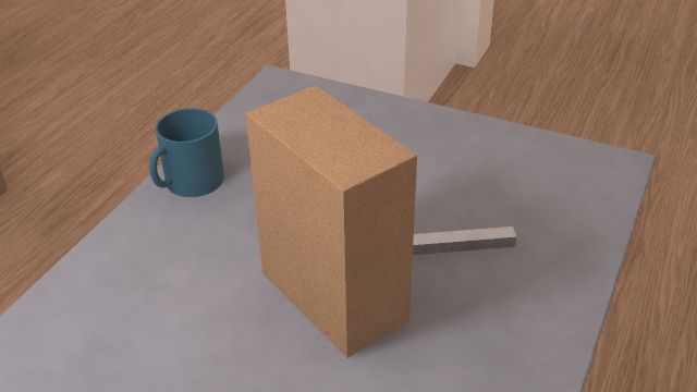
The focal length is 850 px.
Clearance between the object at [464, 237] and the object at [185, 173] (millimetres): 281
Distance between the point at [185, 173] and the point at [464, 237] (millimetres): 373
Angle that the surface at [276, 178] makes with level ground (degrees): 90
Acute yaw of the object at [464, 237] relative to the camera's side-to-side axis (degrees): 6
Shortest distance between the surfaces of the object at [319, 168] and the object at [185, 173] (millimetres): 176
